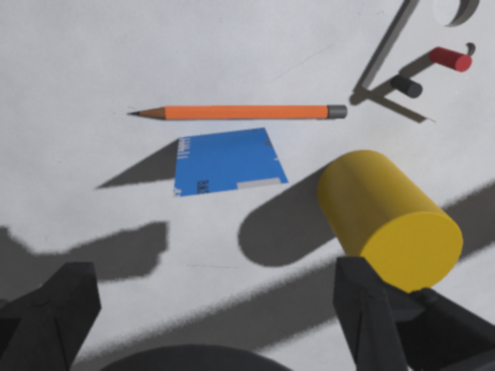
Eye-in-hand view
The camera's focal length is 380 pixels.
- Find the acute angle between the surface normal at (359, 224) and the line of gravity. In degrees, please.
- 90 degrees.
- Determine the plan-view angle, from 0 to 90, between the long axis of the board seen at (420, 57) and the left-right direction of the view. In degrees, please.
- 65 degrees.
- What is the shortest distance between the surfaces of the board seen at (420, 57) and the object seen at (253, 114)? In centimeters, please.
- 1.3 cm.
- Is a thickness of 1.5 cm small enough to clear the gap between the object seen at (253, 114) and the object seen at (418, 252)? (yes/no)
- Yes.
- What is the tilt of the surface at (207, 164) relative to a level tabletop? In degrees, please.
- 90 degrees.
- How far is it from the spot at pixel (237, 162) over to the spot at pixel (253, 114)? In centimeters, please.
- 3.8 cm.
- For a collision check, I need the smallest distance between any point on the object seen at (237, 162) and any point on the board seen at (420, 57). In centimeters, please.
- 5.8 cm.
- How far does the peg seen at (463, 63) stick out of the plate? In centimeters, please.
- 2.3 cm.
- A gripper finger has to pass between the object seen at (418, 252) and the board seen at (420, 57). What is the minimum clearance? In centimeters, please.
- 3.0 cm.
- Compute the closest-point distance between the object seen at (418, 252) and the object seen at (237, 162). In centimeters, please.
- 3.9 cm.
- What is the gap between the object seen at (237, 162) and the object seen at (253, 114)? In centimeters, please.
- 0.6 cm.
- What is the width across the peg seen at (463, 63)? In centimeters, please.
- 0.8 cm.
